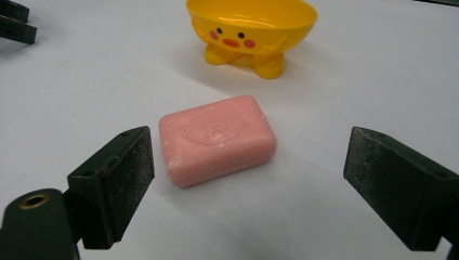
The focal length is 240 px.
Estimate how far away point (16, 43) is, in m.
0.312
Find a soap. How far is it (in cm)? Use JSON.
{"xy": [217, 140], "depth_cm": 15.6}
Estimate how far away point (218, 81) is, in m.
0.238
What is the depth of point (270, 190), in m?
0.162
